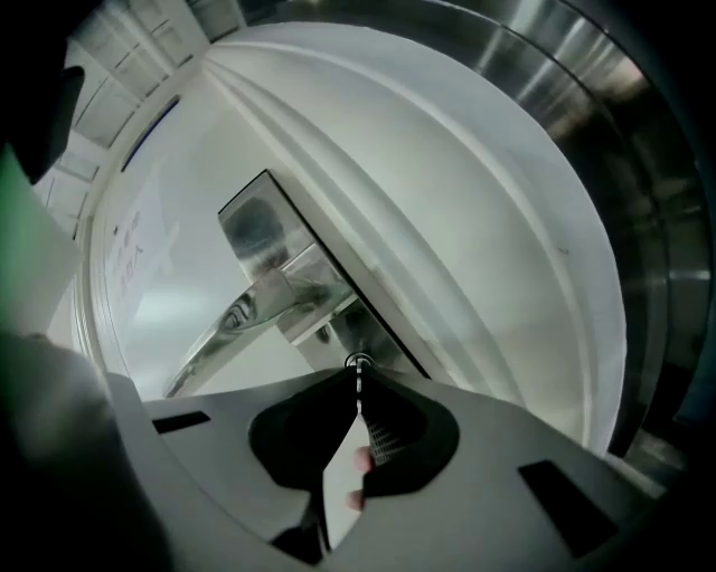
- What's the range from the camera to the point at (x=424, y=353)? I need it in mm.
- Looks like 125 mm.
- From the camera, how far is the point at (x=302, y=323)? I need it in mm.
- Approximately 119 mm.
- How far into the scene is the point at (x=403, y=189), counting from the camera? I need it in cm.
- Its depth is about 9.4 cm.
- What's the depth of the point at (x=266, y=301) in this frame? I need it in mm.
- Depth: 71 mm.
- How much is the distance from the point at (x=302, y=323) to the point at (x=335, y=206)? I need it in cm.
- About 8.5 cm apart.
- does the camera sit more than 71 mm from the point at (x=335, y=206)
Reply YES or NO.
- YES
